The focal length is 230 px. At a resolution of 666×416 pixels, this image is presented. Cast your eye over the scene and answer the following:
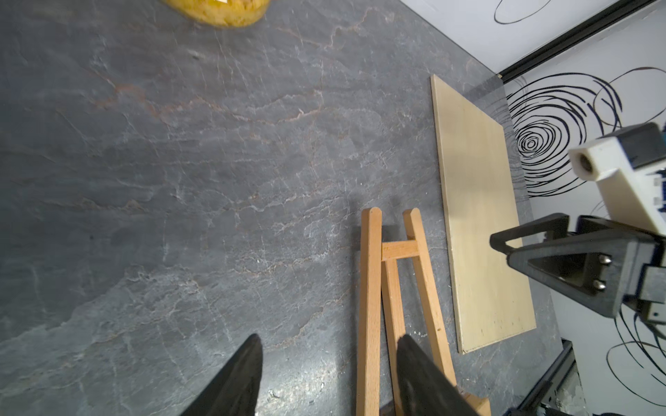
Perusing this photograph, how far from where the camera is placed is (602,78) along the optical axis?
573 mm

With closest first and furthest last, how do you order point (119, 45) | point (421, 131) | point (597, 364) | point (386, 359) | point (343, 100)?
point (119, 45) < point (386, 359) < point (343, 100) < point (421, 131) < point (597, 364)

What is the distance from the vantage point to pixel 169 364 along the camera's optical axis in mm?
160

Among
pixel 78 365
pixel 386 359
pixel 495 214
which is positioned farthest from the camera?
pixel 495 214

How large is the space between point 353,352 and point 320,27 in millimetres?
368

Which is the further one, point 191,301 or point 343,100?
point 343,100

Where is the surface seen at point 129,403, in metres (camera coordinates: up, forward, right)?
(-0.114, 0.146, -0.127)

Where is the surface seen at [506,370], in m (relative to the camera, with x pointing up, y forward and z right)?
(-0.265, 0.412, 0.312)

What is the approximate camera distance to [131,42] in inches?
7.12

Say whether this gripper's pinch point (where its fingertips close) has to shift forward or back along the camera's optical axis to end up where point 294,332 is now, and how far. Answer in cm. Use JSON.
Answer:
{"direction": "forward", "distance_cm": 11.7}

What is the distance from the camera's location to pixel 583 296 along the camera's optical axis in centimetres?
20.1

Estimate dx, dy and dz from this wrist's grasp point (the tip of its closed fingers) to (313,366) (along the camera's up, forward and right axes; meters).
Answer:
(-0.085, 0.122, -0.016)

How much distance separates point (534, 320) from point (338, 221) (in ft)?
1.784

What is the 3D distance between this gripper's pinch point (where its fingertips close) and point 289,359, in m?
0.137

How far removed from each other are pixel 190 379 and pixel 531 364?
61.7 cm

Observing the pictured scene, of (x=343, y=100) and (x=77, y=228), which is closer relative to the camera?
(x=77, y=228)

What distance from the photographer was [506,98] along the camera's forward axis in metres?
0.679

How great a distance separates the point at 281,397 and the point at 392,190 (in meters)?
0.250

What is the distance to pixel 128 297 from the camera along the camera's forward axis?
0.507 ft

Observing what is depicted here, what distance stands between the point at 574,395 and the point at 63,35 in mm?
1010

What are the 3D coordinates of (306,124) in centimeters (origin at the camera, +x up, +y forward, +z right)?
(9.0, 26.1, -2.7)

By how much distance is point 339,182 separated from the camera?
0.274 metres

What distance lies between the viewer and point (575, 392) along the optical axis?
1.838 ft

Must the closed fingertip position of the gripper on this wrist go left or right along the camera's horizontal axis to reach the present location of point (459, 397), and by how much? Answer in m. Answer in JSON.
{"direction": "right", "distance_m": 0.035}

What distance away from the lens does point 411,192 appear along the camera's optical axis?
0.348 meters

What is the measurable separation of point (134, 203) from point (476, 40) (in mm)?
771

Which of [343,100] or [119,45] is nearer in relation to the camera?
[119,45]
